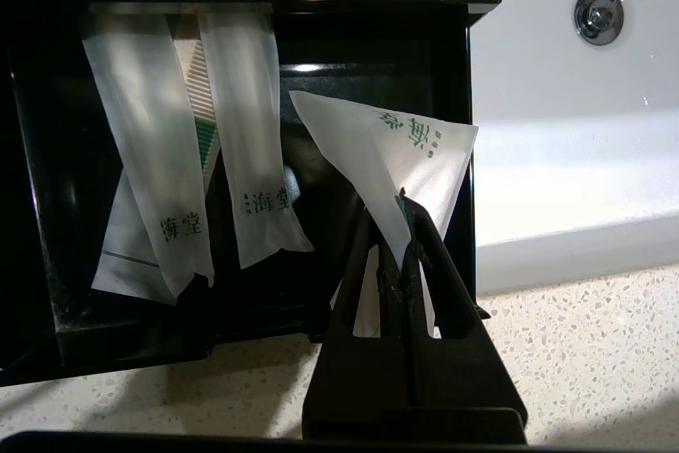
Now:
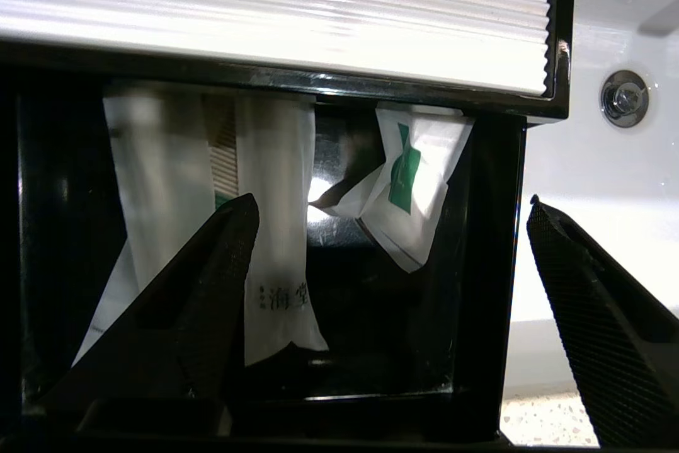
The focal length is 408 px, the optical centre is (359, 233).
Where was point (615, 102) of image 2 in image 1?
[590, 21]
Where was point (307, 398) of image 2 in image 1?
[304, 301]
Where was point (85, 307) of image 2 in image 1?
[94, 233]
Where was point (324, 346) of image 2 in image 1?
[310, 248]
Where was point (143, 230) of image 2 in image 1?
[135, 155]
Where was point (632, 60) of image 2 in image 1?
out of view
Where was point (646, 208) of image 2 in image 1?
[628, 122]
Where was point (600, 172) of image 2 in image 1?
[578, 91]
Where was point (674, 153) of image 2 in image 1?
[652, 65]
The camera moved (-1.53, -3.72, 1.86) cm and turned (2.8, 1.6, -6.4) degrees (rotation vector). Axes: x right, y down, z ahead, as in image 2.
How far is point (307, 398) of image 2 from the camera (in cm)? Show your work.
Match in image 1: (304, 301)
Lens distortion: small
Corrected for the turn = (304, 301) rotated by (-2.8, -1.6, 6.4) degrees = (283, 315)
Shift in y = 315 - 398 = -83 px
Pixels from centre = 315 - 233 = 82 px
Depth = (focal length · move down - pixels from centre · move ahead) / shift = (408 · (-3.72) - 82 · 1.86) / (-83) = (-1517.76 - 152.52) / (-83) = -1670.28 / (-83) = 20.1 cm
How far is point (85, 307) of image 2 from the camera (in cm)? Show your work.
Match in image 1: (94, 233)
Lens distortion: small
Corrected for the turn = (94, 233) rotated by (-2.8, -1.6, 6.4) degrees = (78, 222)
Shift in y = 222 - 307 = -85 px
Pixels from centre = 222 - 233 = -11 px
Depth = (focal length · move down - pixels from centre · move ahead) / shift = (408 · (-3.72) - (-11) · 1.86) / (-85) = (-1517.76 - (-20.46)) / (-85) = -1497.3 / (-85) = 17.6 cm
